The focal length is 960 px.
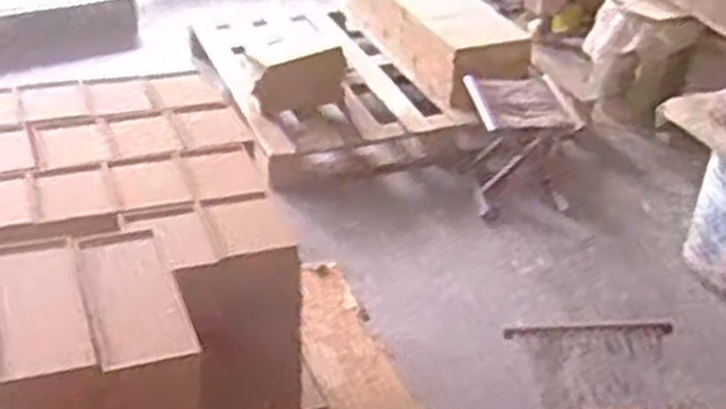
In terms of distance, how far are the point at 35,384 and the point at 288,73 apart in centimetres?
193.5

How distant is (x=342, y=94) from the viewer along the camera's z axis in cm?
288.4

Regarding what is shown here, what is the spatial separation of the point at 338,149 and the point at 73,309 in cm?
179.4

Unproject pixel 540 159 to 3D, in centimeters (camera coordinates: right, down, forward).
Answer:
(48.4, -12.3, 264.6)

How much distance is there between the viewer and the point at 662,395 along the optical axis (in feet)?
5.39

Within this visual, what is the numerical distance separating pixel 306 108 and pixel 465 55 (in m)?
0.49

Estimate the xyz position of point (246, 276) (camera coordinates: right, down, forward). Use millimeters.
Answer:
(-158, 98, 1310)

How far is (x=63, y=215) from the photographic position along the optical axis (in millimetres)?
1393

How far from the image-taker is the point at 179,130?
1613mm

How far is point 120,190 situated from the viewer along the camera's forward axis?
142.6 cm

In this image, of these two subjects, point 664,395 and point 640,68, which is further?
point 640,68

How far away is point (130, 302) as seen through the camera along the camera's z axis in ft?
3.57

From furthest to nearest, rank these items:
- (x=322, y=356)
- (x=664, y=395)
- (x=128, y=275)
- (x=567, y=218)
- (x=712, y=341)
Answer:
(x=567, y=218) > (x=712, y=341) > (x=322, y=356) > (x=664, y=395) > (x=128, y=275)

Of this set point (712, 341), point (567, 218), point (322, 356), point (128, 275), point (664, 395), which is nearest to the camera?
point (128, 275)

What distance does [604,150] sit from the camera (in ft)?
8.61

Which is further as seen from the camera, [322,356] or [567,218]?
[567,218]

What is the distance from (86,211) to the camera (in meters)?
1.40

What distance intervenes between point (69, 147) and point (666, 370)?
1.09 metres

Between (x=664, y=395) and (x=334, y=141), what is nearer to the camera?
(x=664, y=395)

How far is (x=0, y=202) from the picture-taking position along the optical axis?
1406 mm

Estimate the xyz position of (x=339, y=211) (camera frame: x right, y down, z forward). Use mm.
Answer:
(-66, 20, 2703)

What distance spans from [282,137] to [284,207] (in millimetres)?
236

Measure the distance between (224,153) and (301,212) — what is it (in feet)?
3.75
